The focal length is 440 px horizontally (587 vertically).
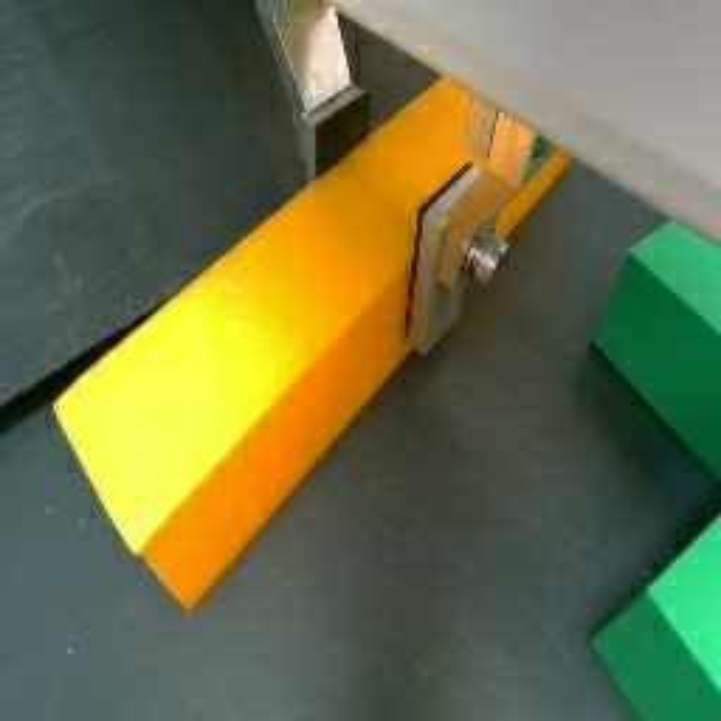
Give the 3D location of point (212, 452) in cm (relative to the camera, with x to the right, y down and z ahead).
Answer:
(-2.9, 1.4, 9.2)

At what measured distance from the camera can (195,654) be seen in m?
0.11

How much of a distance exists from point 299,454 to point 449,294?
0.05m

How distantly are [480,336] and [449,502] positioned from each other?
4.9 cm

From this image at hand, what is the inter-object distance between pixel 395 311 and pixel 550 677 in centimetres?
7.7

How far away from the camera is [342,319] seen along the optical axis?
108 millimetres

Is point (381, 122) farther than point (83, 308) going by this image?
Yes

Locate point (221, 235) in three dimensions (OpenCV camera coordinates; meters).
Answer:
(-0.048, -0.036, 0.162)

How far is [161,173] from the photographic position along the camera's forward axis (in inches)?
6.02

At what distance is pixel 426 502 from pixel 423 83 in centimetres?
14.2

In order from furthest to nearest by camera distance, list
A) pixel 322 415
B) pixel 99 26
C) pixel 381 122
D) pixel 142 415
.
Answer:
pixel 381 122, pixel 99 26, pixel 322 415, pixel 142 415

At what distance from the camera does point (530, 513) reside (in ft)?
0.40

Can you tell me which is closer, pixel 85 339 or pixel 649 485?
pixel 649 485

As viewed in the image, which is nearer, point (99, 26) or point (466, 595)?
point (466, 595)

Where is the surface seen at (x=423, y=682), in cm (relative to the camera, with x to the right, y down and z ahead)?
(1.7, 5.6, 10.3)

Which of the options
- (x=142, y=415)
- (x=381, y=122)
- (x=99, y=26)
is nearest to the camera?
(x=142, y=415)

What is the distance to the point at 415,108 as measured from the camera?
5.86 inches

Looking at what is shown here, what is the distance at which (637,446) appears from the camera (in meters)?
0.13

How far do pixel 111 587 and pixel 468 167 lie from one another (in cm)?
12.6

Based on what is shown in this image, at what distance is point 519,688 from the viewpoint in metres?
0.10

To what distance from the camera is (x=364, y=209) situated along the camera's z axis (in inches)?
4.93

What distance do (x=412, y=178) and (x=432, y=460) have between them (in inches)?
2.48

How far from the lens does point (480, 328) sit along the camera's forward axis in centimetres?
15.3
